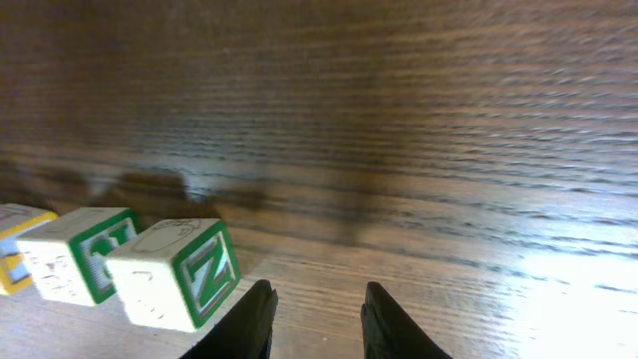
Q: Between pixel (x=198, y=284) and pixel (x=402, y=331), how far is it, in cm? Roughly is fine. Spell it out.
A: seven centimetres
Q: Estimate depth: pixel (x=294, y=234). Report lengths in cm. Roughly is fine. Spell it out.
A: twelve centimetres
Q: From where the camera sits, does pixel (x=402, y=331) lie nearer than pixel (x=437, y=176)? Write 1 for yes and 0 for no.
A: 1
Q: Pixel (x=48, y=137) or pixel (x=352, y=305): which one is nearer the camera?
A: pixel (x=352, y=305)
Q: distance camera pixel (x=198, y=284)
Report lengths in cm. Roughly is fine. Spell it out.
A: eleven centimetres
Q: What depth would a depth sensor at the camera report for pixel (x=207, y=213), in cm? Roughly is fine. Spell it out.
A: thirteen centimetres
